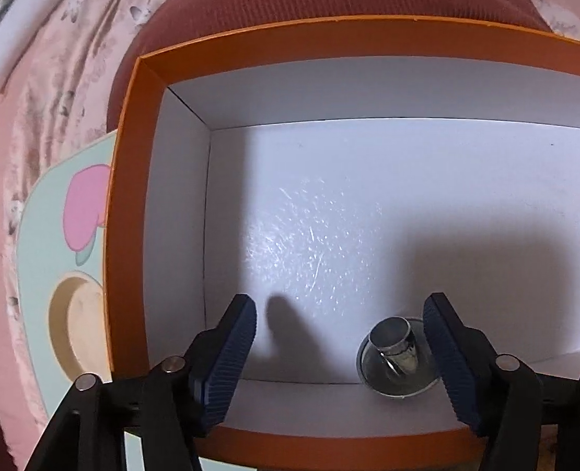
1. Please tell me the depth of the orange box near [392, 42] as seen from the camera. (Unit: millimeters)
92
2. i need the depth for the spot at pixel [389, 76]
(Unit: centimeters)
10.8
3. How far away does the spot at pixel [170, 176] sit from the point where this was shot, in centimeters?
12.6
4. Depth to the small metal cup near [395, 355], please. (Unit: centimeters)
11.1
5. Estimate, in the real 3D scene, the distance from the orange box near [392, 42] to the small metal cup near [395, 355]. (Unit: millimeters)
115
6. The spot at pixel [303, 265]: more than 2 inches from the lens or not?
yes
